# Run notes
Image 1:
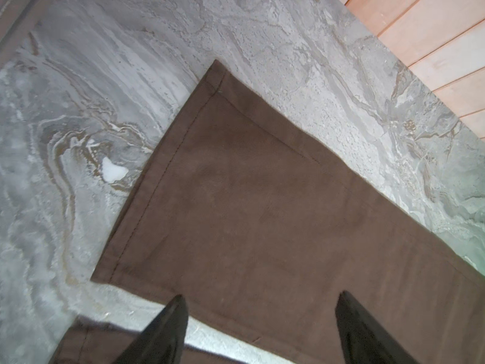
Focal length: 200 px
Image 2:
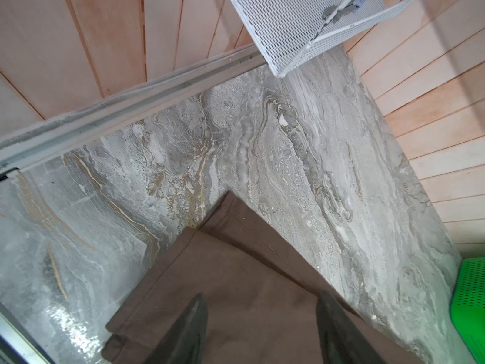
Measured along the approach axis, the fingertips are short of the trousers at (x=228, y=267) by 145 mm.
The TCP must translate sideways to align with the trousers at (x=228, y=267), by 43 mm left.
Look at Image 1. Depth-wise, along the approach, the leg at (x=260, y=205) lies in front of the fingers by 130 mm.
